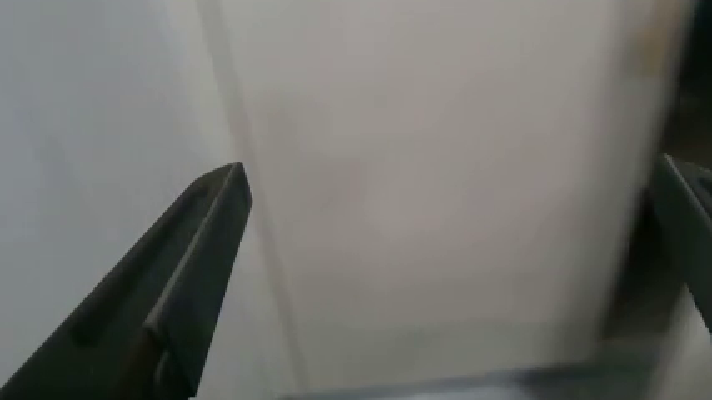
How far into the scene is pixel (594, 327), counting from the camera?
69.4 cm

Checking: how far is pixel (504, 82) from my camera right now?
46.4 cm

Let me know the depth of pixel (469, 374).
73.8 cm

